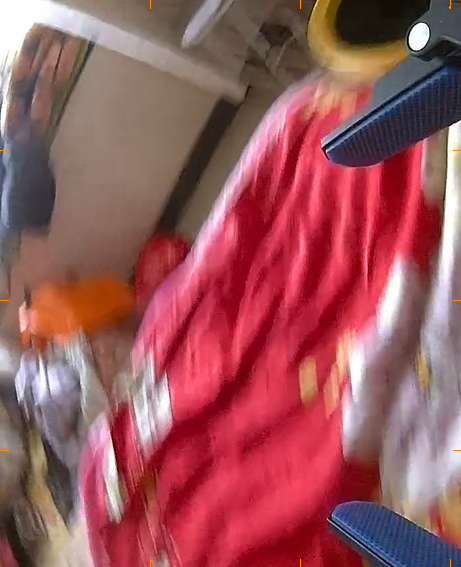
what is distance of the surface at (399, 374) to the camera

24.7 cm

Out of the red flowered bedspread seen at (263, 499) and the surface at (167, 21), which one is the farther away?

the surface at (167, 21)

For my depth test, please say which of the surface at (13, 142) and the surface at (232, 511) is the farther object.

the surface at (13, 142)

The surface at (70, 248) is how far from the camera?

165.7 cm

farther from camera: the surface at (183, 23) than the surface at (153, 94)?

no

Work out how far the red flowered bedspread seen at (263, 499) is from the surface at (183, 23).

133.6 cm

